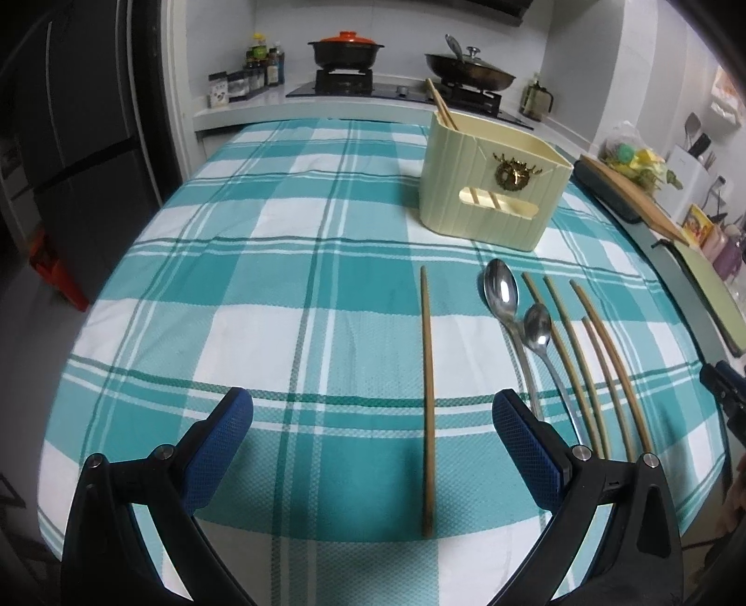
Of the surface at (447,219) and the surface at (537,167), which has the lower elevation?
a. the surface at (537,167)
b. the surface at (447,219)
b
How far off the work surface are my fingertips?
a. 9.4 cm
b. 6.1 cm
b
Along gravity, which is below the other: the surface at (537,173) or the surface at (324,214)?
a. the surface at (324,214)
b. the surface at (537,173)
a
